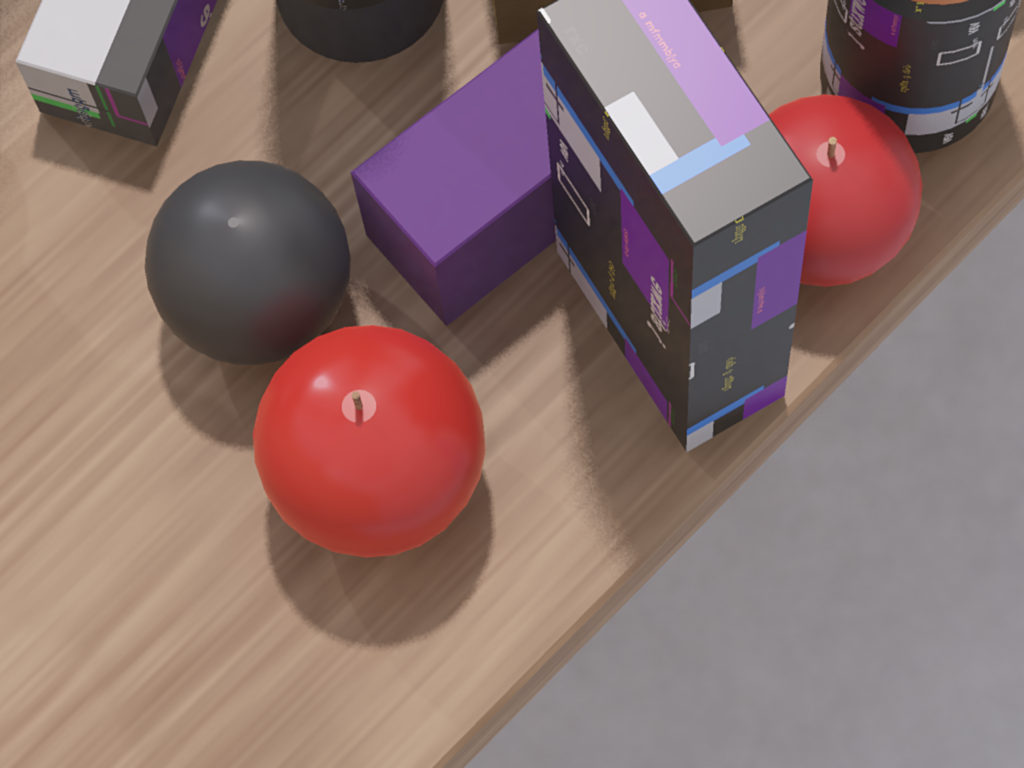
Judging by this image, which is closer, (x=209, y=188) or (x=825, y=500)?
(x=209, y=188)

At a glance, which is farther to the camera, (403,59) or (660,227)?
(403,59)

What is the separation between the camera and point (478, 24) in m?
0.970

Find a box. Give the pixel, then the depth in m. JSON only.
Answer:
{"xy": [674, 205], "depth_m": 0.751}

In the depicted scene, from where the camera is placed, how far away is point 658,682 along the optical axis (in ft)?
5.932

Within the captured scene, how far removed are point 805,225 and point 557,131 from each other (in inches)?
3.61

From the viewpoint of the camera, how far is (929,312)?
1.885 m

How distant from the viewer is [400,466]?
851 millimetres

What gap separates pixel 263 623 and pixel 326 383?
0.302ft

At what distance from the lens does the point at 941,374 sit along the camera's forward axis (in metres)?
1.870

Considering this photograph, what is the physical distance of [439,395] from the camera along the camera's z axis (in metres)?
0.860

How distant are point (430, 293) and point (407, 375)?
2.53 inches

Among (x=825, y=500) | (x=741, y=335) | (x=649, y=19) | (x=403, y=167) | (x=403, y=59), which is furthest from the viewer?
(x=825, y=500)

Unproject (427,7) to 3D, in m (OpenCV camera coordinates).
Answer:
(-0.029, -0.129, 0.956)

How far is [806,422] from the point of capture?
186.3 cm

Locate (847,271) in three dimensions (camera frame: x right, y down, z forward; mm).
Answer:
(108, -36, 897)

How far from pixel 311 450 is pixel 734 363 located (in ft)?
0.435

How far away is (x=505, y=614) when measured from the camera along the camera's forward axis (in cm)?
89.8
